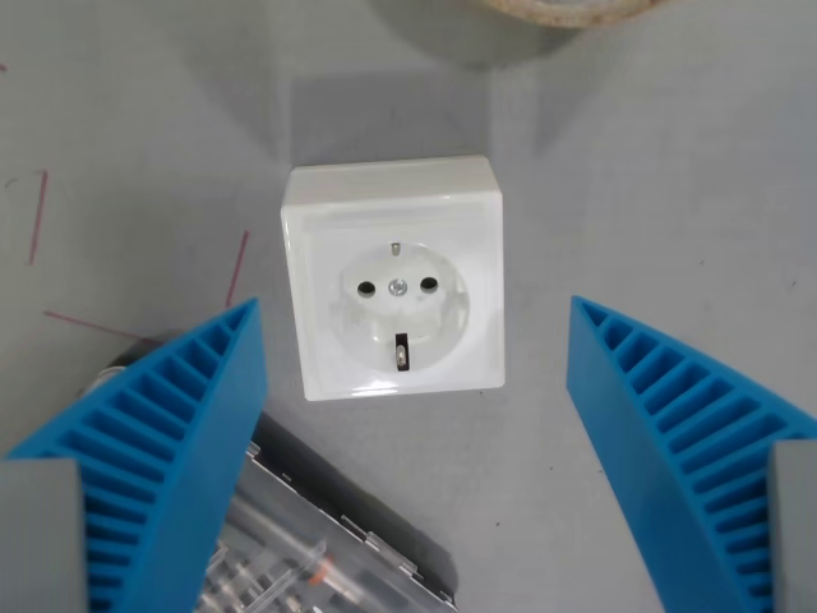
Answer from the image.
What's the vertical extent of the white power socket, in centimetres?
5.0
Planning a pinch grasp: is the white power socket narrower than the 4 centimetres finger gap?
no
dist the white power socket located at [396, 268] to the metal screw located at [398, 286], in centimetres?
0.6
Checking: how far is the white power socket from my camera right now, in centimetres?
23.0
